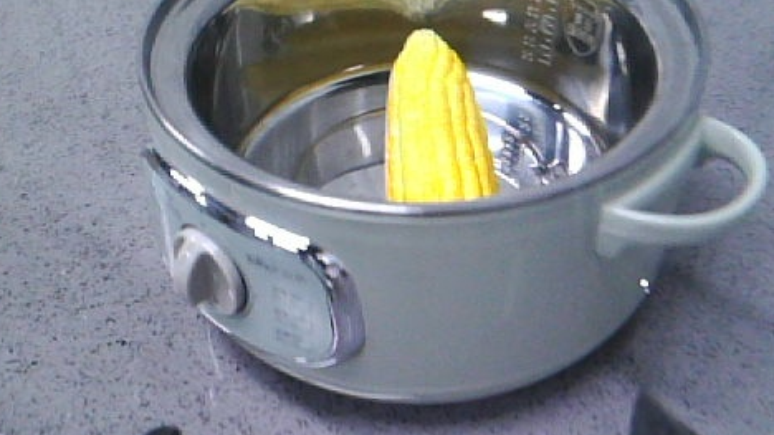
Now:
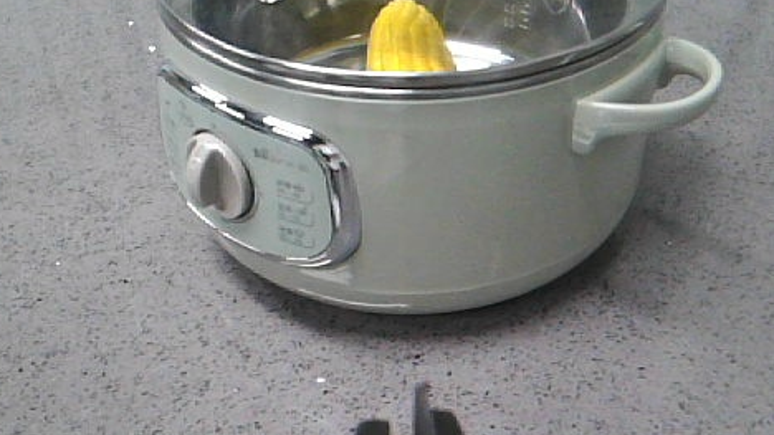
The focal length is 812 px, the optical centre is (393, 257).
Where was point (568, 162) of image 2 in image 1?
[590, 264]
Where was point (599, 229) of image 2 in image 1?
[625, 311]
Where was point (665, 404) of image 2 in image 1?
out of view
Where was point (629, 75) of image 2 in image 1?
[662, 172]
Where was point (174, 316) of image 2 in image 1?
[174, 386]
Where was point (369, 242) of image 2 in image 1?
[376, 343]
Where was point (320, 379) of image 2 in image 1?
out of view
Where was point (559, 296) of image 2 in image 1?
[580, 371]
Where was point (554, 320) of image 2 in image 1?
[576, 400]
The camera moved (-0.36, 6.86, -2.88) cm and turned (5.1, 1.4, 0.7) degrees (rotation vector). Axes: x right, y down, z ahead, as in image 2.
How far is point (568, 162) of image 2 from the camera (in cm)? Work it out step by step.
Match in image 1: (590, 264)
Lens distortion: small
Corrected for the turn = (590, 264) rotated by (-5.1, -1.4, -0.7) degrees = (570, 334)
Parallax in y = 334 − 162 = 172 px
Pixels from centre = 334 − 257 = 77 px
Depth = (focal length × move down − pixels from centre × move ahead) ÷ parallax = (812 × 6.86 − 77 × (-2.88)) ÷ 172 = (5570.32 − (-221.76)) ÷ 172 = 5792.08 ÷ 172 = 33.7 cm
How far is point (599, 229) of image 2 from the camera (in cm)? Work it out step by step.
Match in image 1: (625, 311)
Lens distortion: small
Corrected for the turn = (625, 311) rotated by (-5.1, -1.4, -0.7) degrees = (607, 381)
Parallax in y = 381 − 229 = 152 px
Pixels from centre = 381 − 257 = 124 px
Depth = (focal length × move down − pixels from centre × move ahead) ÷ parallax = (812 × 6.86 − 124 × (-2.88)) ÷ 152 = (5570.32 − (-357.12)) ÷ 152 = 5927.44 ÷ 152 = 39.0 cm
